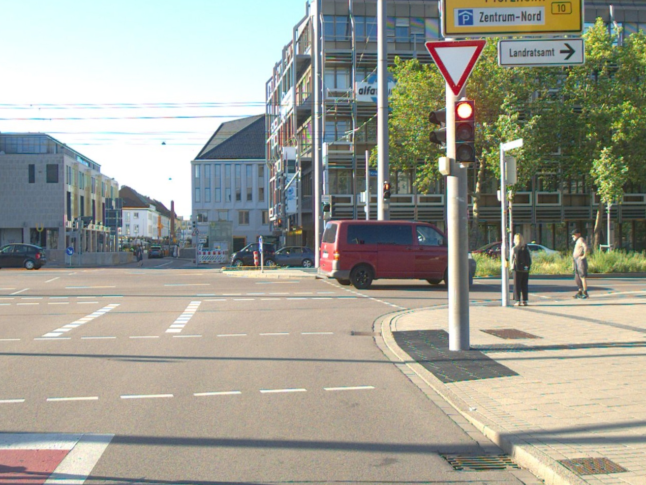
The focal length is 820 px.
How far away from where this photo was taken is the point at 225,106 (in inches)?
1345

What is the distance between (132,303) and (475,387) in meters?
12.4

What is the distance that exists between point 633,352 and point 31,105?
1100 inches

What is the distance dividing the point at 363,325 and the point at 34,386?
23.4 feet

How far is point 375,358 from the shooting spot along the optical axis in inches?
423

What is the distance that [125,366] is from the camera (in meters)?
9.78

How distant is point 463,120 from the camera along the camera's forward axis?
60.6m

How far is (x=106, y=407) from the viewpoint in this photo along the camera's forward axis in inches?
289

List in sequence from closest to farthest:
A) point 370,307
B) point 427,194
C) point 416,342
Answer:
point 416,342 < point 370,307 < point 427,194

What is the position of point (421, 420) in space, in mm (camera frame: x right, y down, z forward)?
(847, 1457, 7118)

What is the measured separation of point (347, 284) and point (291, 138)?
46.2m

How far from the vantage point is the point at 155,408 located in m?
7.36

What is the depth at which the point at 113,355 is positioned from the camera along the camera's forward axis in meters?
10.6

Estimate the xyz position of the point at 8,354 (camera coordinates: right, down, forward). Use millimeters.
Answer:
(-4087, 1396, 10504)

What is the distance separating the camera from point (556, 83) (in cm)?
6033

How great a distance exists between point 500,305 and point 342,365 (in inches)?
380

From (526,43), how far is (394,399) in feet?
18.3

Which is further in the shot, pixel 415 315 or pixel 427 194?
pixel 427 194

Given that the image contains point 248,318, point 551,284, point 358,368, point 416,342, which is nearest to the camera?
point 358,368

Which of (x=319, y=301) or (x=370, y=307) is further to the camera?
(x=319, y=301)

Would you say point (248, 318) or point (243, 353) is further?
point (248, 318)

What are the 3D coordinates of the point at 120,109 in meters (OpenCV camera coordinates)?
(-8.34, -5.21, 33.35)

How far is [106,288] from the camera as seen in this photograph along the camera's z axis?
2464cm
